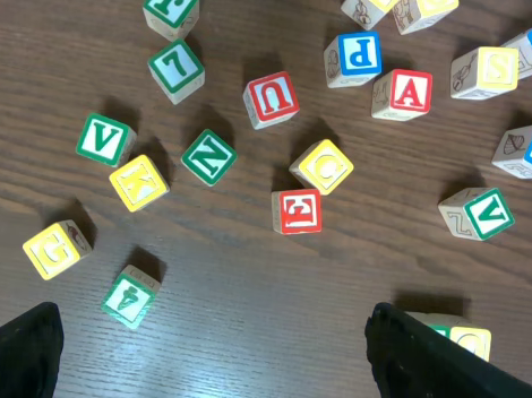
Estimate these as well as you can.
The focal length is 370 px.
Judging by the photo, are the gripper fingertips left of the pale yellow-faced cube @ (137, 181) or right of it? Answer: right
Please determine whether the green block @ (211, 155) exceeds 8.8 in in straight-line distance from the gripper's fingertips. True or false? Answer: false
